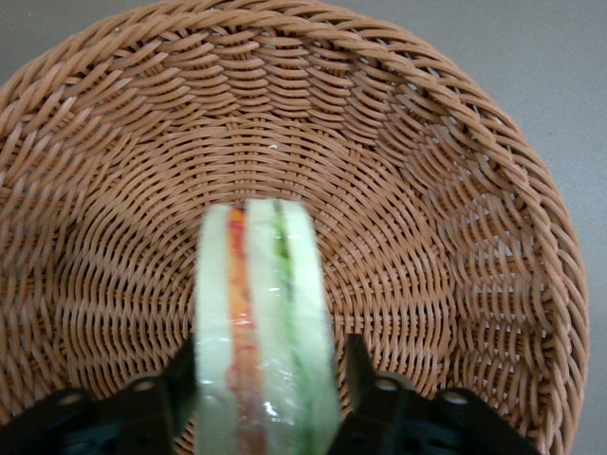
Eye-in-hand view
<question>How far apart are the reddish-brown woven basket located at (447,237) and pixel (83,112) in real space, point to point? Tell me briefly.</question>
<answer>From the reddish-brown woven basket located at (447,237) to pixel (83,112) it is 18.3 cm.</answer>
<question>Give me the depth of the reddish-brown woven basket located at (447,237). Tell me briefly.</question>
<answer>The depth of the reddish-brown woven basket located at (447,237) is 18.7 cm.</answer>
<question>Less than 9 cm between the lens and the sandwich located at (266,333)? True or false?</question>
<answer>false</answer>
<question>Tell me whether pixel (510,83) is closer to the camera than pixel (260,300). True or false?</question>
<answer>false</answer>
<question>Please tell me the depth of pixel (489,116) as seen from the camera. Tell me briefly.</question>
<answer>Pixel (489,116) is at a depth of 14.9 cm.</answer>
